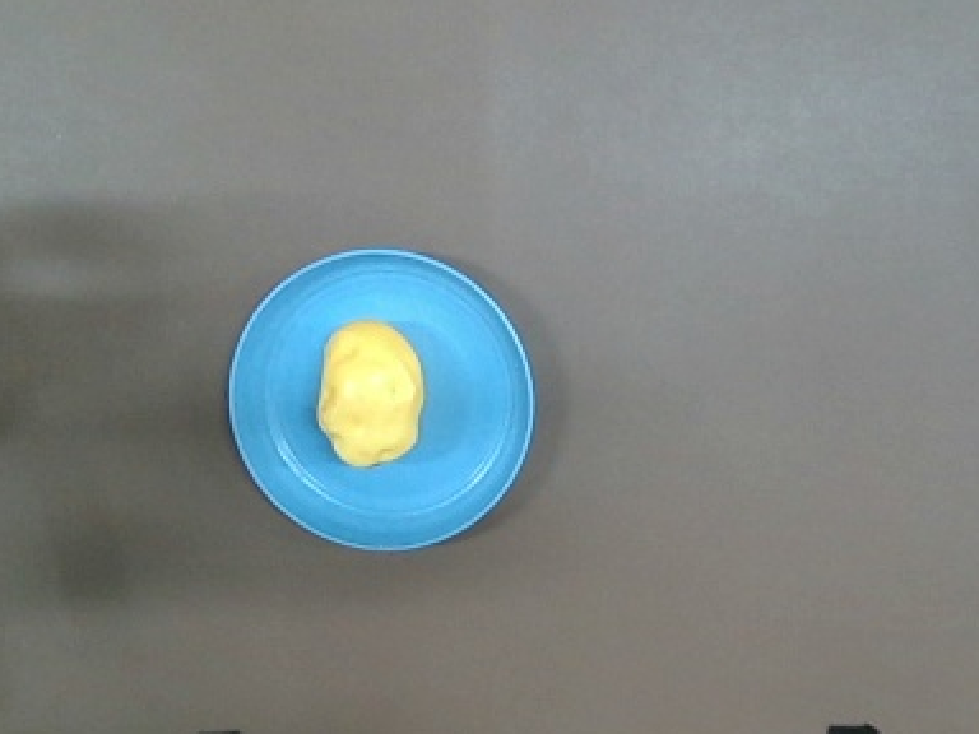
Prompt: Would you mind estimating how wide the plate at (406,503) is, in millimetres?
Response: roughly 198 mm

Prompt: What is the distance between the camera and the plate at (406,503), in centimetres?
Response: roughly 66.4 cm

